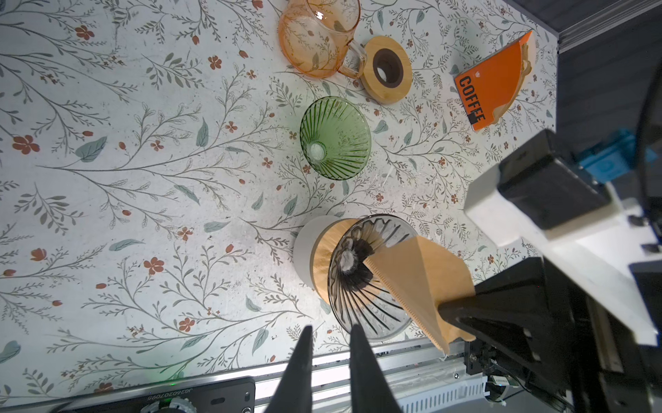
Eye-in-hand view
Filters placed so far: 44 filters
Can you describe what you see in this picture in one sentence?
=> A robot gripper holds a brown paper filter at a clear ribbed cone on a flower-patterned surface, with a green cone, an amber glass vessel and an orange packet marked COFFEE nearby.
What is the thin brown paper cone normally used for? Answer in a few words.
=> Filtering coffee grounds
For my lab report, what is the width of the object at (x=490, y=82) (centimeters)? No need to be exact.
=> 8 cm
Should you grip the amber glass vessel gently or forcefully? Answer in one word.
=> Gently
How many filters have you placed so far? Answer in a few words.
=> 44 filters
